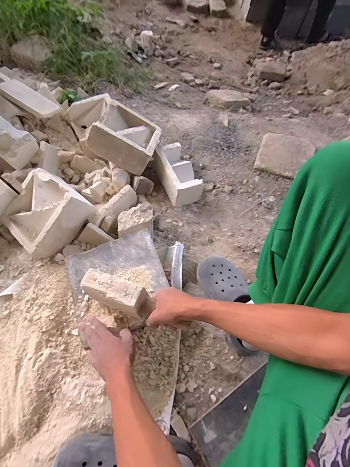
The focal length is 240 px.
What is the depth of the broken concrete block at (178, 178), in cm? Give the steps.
Opposite edges: (162, 146), (192, 203)
Actual span ≈ 22.8 cm
Apparent span = √((192 - 162)² + (203 - 146)²) = 64 px
Distance from the camera = focal length · actual span / apparent span = 240 · 22.8 / 64 = 85.5 cm
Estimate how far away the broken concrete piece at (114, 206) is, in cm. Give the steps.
Opposite edges: (132, 188), (100, 229)
Actual span ≈ 16.3 cm
Apparent span = √((132 - 100)² + (229 - 188)²) = 52 px
Distance from the camera = focal length · actual span / apparent span = 240 · 16.3 / 52 = 75.2 cm
